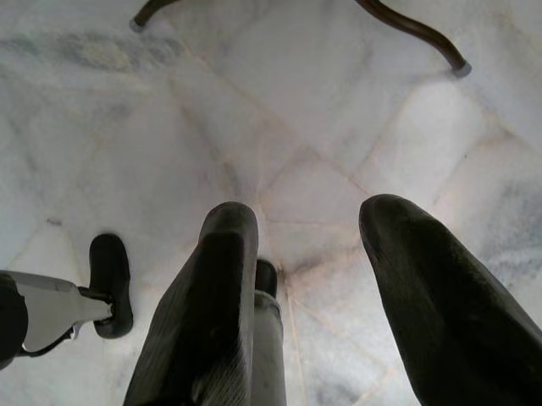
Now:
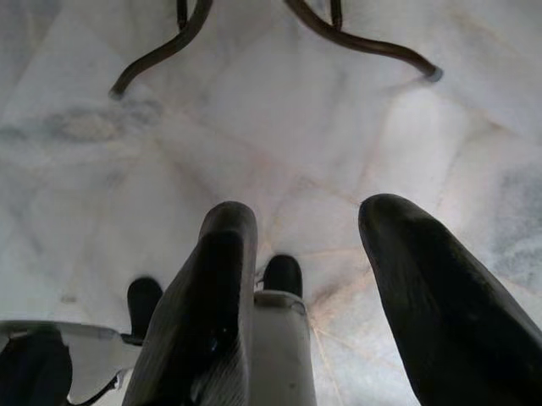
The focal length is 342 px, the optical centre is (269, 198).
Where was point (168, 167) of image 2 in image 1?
[175, 110]
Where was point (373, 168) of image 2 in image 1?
[380, 152]
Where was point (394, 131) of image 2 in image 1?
[408, 119]
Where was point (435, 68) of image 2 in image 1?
[464, 63]
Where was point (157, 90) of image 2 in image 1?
[178, 30]
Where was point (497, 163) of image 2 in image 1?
[503, 172]
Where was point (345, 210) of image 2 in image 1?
[343, 186]
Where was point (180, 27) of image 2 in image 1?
out of view
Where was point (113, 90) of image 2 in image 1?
[134, 20]
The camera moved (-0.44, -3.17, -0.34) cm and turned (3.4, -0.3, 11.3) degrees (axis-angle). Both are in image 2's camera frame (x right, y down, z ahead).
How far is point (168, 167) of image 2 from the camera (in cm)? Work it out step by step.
In image 1: (175, 110)
Lens distortion: small
With the camera's turn undone = (175, 110) rotated by (-3.4, 0.3, -11.3) degrees = (165, 151)
Shift in y = 151 - 167 = -16 px
Pixels from centre = 151 - 198 = -47 px
Depth = (focal length * move down - pixels from centre * move ahead) / shift = (342 * (-3.17) - (-47) * (-0.34)) / (-16) = (-1084.14 - 15.98) / (-16) = -1100.12 / (-16) = 68.8 cm
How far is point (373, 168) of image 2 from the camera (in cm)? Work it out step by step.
In image 1: (380, 152)
Lens distortion: small
With the camera's turn undone = (380, 152) rotated by (-3.4, 0.3, -11.3) degrees = (372, 151)
Shift in y = 151 - 168 = -17 px
Pixels from centre = 151 - 198 = -47 px
Depth = (focal length * move down - pixels from centre * move ahead) / shift = (342 * (-3.17) - (-47) * (-0.34)) / (-17) = (-1084.14 - 15.98) / (-17) = -1100.12 / (-17) = 64.7 cm
